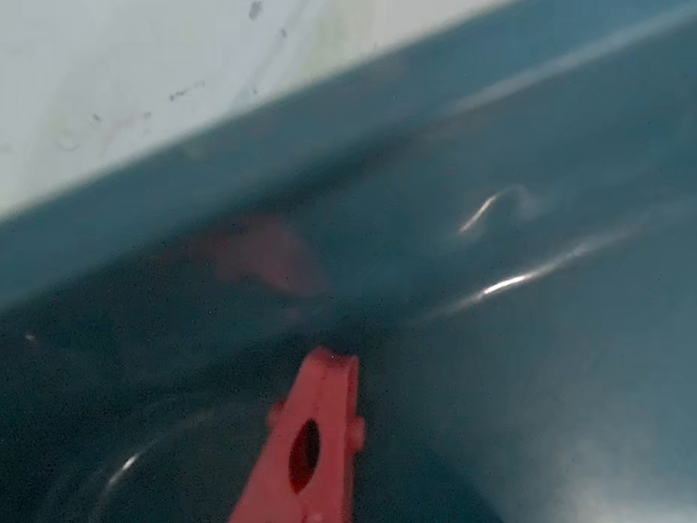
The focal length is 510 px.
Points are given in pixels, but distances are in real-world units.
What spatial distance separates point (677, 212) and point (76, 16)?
0.389 ft

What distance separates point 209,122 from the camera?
0.10m

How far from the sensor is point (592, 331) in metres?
0.09

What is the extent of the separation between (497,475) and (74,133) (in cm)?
10.0

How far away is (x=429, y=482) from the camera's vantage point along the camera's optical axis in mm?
91

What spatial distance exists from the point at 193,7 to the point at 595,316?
0.307 ft

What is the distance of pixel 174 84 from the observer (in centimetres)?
10.5

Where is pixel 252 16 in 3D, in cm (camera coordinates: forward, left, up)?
(10.3, 1.7, 4.3)

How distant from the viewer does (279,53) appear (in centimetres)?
10.2

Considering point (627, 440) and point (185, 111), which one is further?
point (185, 111)

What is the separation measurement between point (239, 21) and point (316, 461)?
78 mm

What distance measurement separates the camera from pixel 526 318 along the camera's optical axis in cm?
9.0

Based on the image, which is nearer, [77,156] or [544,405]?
[544,405]

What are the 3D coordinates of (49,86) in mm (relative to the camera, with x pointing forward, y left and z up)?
(109, 55, 31)

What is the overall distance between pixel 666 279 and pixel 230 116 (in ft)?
0.28

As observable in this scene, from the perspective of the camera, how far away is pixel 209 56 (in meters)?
0.10

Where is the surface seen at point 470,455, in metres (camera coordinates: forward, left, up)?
(0.090, -0.023, -0.034)

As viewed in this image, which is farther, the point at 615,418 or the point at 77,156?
the point at 77,156

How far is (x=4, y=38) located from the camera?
4.37 inches

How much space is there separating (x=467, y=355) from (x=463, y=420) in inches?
0.44

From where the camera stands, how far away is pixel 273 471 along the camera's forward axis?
9.2 cm
